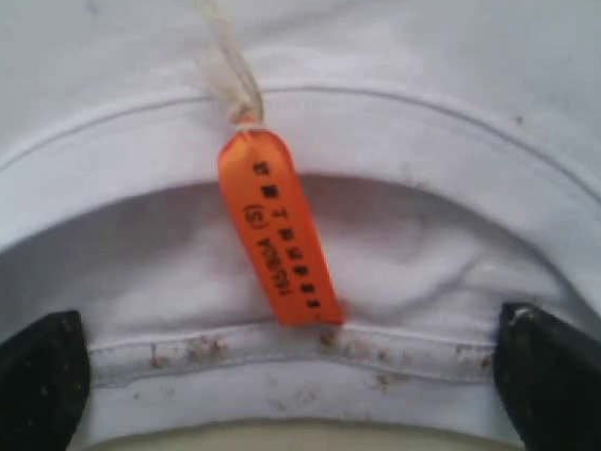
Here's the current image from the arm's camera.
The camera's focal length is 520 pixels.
[request] Given the orange tag at (277, 230) and the spot at pixel (299, 438), return the one closer to the camera. Tell me briefly.
[reply] The orange tag at (277, 230) sits closer.
[request] How far into the scene is the spot at pixel (46, 323), counting from the camera? Tell me briefly.
[reply] Depth: 4 inches.
[request] So how far away from us is the spot at pixel (272, 372) in this picture? Tell me briefly.
[reply] Approximately 5 inches.
[request] Quick one: depth of the collar at (372, 123)? Tell me briefly.
[reply] Somewhere near 4 inches.
[request] Distance between the collar at (372, 123) and the spot at pixel (299, 438) please
Tell me briefly.
[reply] They're about 3 inches apart.
